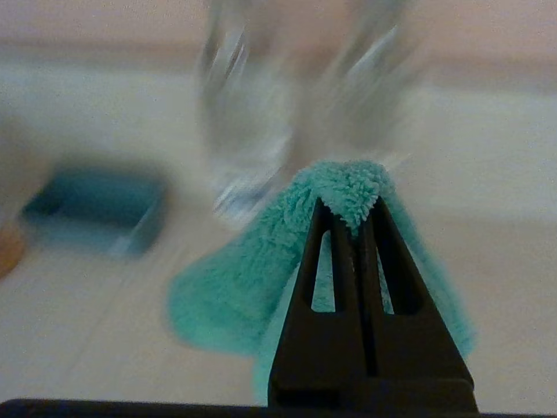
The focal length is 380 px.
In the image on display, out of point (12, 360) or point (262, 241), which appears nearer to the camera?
point (262, 241)

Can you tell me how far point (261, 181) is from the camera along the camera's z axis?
304 mm

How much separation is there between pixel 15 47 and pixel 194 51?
14.6 cm

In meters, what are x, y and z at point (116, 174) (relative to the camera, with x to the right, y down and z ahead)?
(-0.160, -0.034, 0.393)

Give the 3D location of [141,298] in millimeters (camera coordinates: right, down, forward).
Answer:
(-115, 76, 331)

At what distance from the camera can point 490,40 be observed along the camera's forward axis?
27.9cm

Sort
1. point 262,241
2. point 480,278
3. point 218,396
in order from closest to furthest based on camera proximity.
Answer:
point 262,241, point 218,396, point 480,278

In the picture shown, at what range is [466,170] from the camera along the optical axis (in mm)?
332

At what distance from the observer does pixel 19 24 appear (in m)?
0.327

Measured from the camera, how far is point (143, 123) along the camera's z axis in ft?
1.146

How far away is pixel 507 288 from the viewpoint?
1.060 feet

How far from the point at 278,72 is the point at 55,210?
0.816ft

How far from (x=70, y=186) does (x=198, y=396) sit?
0.236m

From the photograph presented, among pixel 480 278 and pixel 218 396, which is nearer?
pixel 218 396

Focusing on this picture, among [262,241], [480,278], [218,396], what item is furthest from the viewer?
[480,278]

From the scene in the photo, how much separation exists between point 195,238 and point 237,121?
0.454 ft

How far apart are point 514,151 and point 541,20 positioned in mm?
105

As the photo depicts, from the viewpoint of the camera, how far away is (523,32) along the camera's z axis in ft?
0.893

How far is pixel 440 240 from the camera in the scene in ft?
1.209

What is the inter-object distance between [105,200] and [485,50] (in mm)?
356

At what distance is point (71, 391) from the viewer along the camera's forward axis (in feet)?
0.909

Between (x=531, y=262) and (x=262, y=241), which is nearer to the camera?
(x=262, y=241)

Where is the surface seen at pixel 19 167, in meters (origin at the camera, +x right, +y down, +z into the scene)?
(-0.255, -0.041, 0.398)
